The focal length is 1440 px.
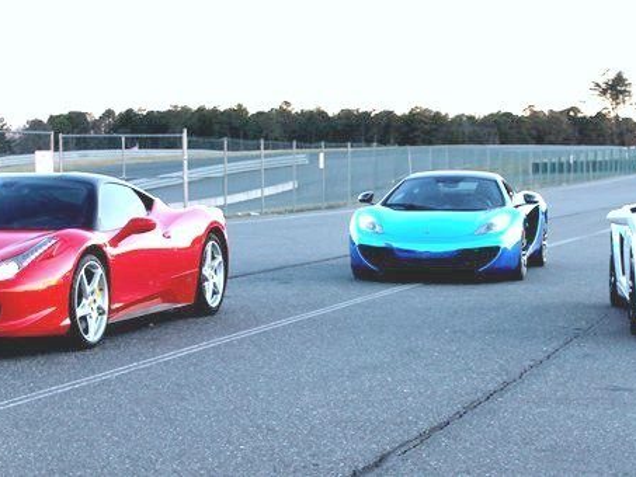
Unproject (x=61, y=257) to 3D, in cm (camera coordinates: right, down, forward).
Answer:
(-161, 12, 908)

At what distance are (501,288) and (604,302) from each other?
161cm

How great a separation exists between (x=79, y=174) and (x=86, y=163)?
24.5m

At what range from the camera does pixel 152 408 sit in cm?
705

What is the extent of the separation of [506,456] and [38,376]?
129 inches

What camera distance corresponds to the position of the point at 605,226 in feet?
92.7

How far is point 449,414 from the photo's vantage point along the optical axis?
22.6ft

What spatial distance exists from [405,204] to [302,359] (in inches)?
278

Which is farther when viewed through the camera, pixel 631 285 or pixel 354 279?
pixel 354 279

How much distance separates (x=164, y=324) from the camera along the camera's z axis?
11.0 metres

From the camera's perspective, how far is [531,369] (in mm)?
8401

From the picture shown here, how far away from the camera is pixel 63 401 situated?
23.8 feet

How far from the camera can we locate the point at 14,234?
9.31m

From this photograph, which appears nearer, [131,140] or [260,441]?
[260,441]

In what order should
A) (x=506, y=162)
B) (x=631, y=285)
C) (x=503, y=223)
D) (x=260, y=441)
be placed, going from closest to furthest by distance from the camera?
(x=260, y=441) → (x=631, y=285) → (x=503, y=223) → (x=506, y=162)

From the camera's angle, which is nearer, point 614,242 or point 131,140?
point 614,242

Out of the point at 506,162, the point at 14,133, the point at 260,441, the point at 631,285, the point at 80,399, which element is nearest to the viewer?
the point at 260,441

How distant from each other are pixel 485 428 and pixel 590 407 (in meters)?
0.82

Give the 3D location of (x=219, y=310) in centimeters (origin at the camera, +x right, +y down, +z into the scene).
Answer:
(-81, 60, 1192)

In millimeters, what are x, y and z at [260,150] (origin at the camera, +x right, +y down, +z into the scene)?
(-1519, -2317, 38206)

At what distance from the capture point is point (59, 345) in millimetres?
9529

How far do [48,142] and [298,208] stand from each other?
28.7 ft
